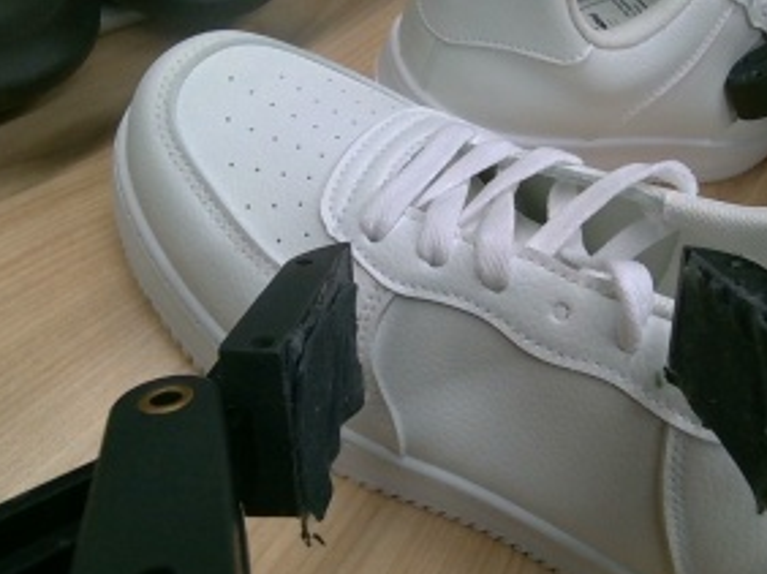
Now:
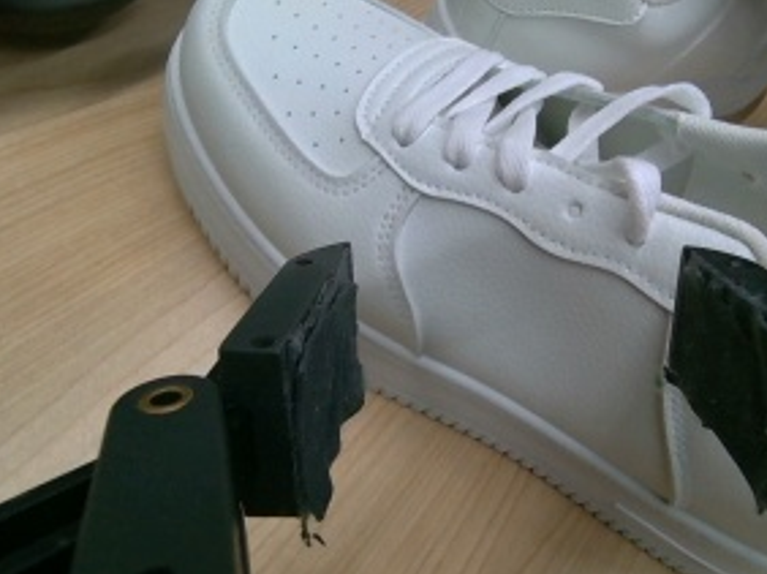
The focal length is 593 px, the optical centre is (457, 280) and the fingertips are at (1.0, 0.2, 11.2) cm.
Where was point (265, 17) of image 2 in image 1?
[217, 97]
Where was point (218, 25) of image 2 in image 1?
[167, 109]
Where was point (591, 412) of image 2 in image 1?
[586, 510]
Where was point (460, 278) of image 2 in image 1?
[441, 380]
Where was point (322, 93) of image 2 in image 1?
[283, 182]
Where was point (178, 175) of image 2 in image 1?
[132, 264]
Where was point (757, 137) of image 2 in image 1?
[748, 218]
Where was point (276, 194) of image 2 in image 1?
[238, 294]
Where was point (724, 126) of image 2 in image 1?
[713, 206]
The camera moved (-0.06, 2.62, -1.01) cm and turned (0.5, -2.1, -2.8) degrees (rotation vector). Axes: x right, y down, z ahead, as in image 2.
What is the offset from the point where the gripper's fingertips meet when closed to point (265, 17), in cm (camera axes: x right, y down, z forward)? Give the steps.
Match in image 1: (217, 97)
Lens distortion: small
Without the rotation = (217, 97) rotated by (-0.5, 2.1, 2.8) degrees = (251, 94)
Parallax in y = 94 - 17 = 77 px
Pixels from centre = 94 - 280 = -186 px
Depth = (focal length · move down - pixels from centre · move ahead) / parallax = (593 · 2.62 - (-186) · (-1.01)) / 77 = (1553.66 - 187.86) / 77 = 1365.8 / 77 = 17.7 cm
Right of the camera = (x - centre x) · depth / focal length = (265 - 457) · 17.7 / 593 = -5.7 cm
Down from the camera = (y - centre y) · depth / focal length = (17 - 280) · 17.7 / 593 = -7.9 cm
From the fingertips = (right, down, depth) - fingertips = (-5.7, -7.9, 17.7) - (1.0, 0.2, 11.2) = (-6.7, -8.1, 6.5) cm
Between the fingers? no
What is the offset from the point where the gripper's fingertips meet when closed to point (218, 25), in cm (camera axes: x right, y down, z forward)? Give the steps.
Match in image 1: (167, 109)
Lens distortion: small
Without the rotation = (167, 109) rotated by (-0.5, 2.1, 2.8) degrees = (202, 104)
Parallax in y = 104 - 25 = 79 px
Pixels from centre = 104 - 280 = -176 px
Depth = (focal length · move down - pixels from centre · move ahead) / parallax = (593 · 2.62 - (-176) · (-1.01)) / 79 = (1553.66 - 177.76) / 79 = 1375.9 / 79 = 17.4 cm
Right of the camera = (x - centre x) · depth / focal length = (218 - 457) · 17.4 / 593 = -7.0 cm
Down from the camera = (y - centre y) · depth / focal length = (25 - 280) · 17.4 / 593 = -7.5 cm
From the fingertips = (right, down, depth) - fingertips = (-7.0, -7.5, 17.4) - (1.0, 0.2, 11.2) = (-8.0, -7.7, 6.2) cm
Between the fingers? no
